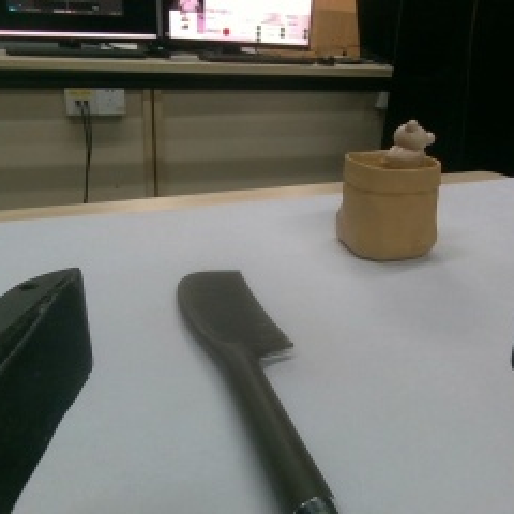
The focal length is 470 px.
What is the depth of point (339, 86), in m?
1.636
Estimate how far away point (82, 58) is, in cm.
132.2
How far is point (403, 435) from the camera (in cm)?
21.8
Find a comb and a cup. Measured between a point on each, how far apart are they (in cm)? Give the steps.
Comb: pixel (247, 354), depth ≈ 24.8 cm
Cup: pixel (388, 202), depth ≈ 35.9 cm
Gap across the image ≈ 14.3 cm
Depth gap = 35.9 - 24.8 = 11.1 cm
Straight-line distance = sqrt(gap across the image^2 + depth gap^2) = sqrt(14.3^2 + 11.1^2) = 18.1 cm
